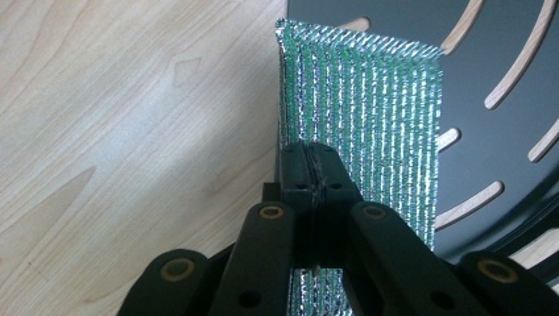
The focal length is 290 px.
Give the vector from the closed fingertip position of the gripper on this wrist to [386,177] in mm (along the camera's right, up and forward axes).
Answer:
(39, -1, 16)

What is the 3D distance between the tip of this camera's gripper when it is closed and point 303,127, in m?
0.021

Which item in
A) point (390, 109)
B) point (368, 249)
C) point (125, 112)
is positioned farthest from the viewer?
point (125, 112)

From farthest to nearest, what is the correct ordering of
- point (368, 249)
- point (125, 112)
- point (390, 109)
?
1. point (125, 112)
2. point (390, 109)
3. point (368, 249)

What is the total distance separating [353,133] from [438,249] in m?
0.095

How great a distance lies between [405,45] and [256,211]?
10.0cm

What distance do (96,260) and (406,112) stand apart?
0.589 feet

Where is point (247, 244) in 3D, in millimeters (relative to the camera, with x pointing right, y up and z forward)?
(-7, -19, 62)

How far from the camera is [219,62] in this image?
0.157 m

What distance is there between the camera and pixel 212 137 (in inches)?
6.25

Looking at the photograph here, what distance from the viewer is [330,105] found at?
12.0 centimetres

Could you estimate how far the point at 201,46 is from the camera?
157 mm

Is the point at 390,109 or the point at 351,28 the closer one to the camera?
the point at 390,109

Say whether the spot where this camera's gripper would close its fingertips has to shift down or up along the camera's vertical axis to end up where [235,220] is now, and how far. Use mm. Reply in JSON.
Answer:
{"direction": "down", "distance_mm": 28}

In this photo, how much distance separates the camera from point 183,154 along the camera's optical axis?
0.520 ft

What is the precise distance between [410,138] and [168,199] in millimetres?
129

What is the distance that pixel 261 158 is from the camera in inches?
6.30

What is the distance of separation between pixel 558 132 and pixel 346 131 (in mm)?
137

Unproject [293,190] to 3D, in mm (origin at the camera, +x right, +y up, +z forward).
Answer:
(4, -9, 80)

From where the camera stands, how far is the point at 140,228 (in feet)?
0.522

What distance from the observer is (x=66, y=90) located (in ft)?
0.508

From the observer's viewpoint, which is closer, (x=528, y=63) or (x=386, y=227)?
(x=386, y=227)

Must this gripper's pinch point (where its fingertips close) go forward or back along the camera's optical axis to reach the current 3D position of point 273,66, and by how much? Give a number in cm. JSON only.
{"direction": "forward", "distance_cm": 4.5}

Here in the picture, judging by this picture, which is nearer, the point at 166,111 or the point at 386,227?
the point at 386,227

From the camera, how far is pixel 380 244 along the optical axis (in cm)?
6.2

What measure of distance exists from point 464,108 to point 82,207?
8.73 inches

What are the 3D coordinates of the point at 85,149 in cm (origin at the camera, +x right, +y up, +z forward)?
(-10.7, 0.5, 15.7)
